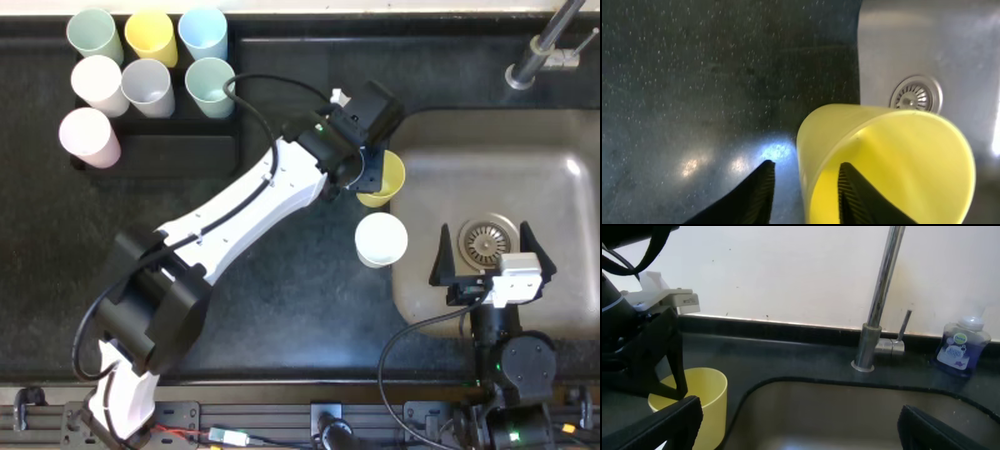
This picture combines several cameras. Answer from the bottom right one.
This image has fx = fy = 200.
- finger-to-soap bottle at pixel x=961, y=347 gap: 448 mm.
